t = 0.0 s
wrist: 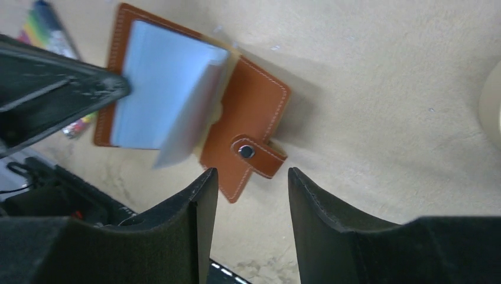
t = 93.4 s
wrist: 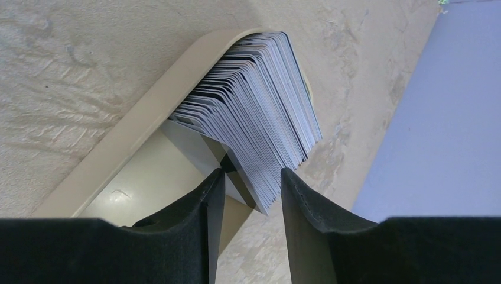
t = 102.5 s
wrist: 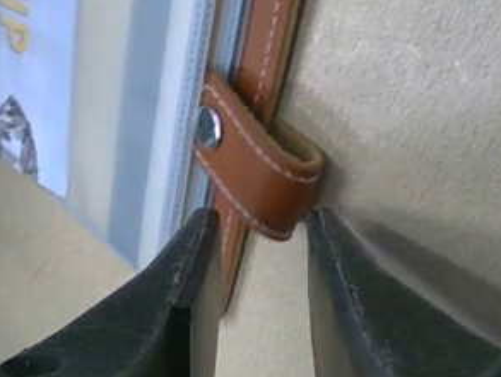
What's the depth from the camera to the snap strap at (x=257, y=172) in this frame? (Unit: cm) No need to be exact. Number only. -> 15
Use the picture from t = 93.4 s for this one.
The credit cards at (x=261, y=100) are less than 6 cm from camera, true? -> No.
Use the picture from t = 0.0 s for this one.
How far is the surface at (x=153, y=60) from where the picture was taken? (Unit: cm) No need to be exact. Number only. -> 18
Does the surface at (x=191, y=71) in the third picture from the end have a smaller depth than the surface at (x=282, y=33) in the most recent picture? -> No.
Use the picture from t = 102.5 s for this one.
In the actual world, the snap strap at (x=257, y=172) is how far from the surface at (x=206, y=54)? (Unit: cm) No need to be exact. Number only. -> 3
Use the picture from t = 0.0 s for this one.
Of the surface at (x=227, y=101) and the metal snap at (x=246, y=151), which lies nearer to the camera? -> metal snap at (x=246, y=151)
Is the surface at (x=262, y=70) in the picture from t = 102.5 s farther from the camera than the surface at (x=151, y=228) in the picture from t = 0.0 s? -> Yes.
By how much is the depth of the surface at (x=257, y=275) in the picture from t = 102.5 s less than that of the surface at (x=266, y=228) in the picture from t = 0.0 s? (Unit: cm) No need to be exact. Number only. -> 7
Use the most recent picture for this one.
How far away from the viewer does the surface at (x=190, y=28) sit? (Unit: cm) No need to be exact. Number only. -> 15
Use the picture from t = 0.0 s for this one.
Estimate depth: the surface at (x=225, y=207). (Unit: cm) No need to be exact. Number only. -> 26
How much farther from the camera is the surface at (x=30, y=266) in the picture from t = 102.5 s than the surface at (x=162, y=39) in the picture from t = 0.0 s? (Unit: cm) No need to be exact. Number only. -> 9
